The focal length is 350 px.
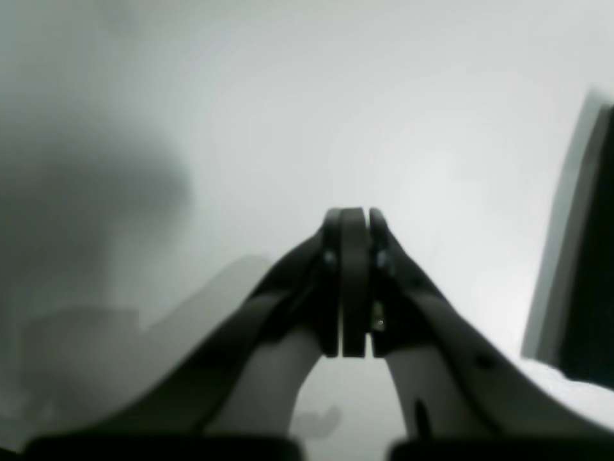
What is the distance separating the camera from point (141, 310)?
190mm

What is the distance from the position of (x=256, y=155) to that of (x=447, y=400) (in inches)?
6.40

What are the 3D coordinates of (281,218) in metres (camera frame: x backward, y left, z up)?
(-0.195, 0.013, 0.007)

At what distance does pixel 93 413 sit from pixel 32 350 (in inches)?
1.71

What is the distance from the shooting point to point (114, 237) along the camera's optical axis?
0.19m

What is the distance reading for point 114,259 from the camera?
191mm

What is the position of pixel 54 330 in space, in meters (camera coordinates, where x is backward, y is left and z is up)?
(-0.189, 0.125, -0.050)

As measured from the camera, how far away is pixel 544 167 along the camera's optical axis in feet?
0.65

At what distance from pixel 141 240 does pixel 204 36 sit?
115 millimetres

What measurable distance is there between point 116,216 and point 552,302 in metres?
0.25

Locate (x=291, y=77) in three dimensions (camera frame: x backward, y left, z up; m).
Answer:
(-0.197, 0.008, 0.085)

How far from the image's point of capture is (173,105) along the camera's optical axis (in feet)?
0.64

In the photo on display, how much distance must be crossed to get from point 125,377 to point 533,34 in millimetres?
302

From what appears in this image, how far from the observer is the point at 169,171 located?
19.4 centimetres

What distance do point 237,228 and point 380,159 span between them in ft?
0.29

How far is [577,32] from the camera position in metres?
0.20

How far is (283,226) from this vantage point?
0.20 metres

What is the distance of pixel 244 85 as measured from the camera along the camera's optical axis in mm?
197
